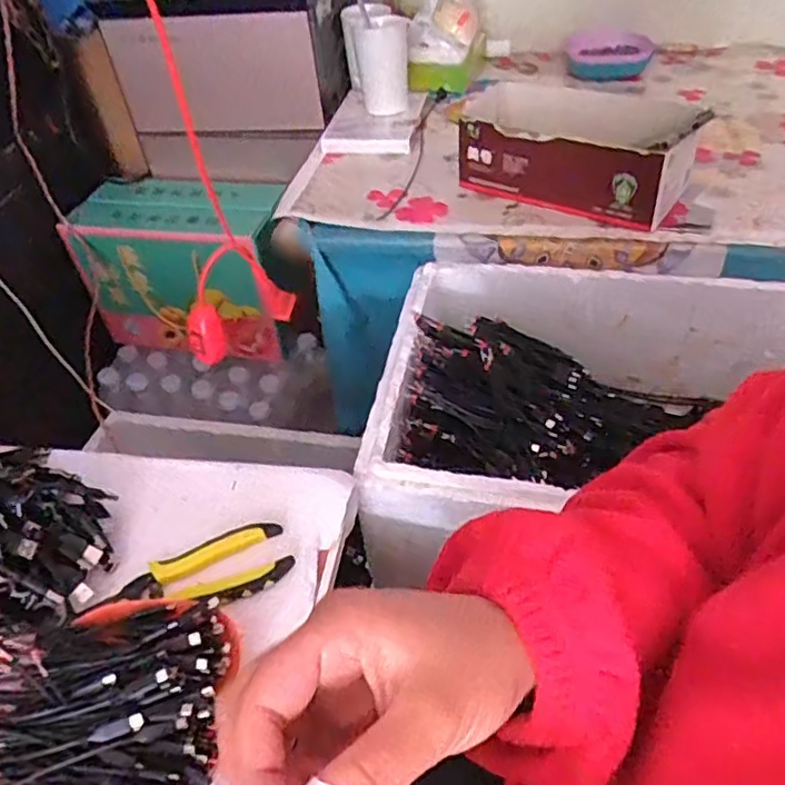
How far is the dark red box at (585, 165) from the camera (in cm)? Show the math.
Edges: (457, 122), (690, 174)
Physical size: about 28.9 cm
Size in pixels = sqrt((690 - 457)^2 + (174 - 122)^2) = 239 px
Focal length: about 680 px
Distance = focal length * physical size / size in pixels = 680 * 28.9 / 239 = 82.2 cm
